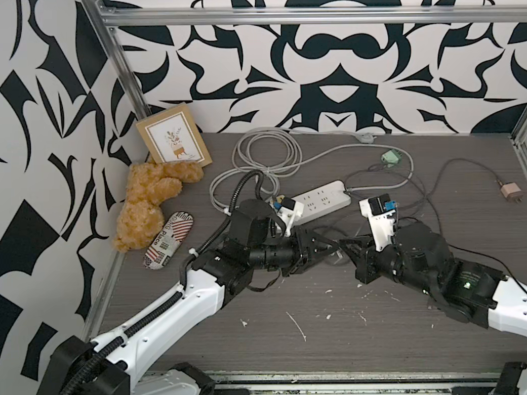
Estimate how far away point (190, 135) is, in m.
1.09
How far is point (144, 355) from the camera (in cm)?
45.0
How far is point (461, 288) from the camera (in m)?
0.55
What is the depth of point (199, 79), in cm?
110.2
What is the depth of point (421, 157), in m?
1.17
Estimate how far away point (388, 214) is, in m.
0.65
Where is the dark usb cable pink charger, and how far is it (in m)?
(431, 185), 1.114 m
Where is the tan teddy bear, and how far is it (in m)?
(150, 184), 0.991 m
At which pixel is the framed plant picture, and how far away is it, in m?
(173, 135), 1.073 m
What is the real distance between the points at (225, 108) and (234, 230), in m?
0.65
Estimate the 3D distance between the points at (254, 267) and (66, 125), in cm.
55.9
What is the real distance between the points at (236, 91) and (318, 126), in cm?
28.1
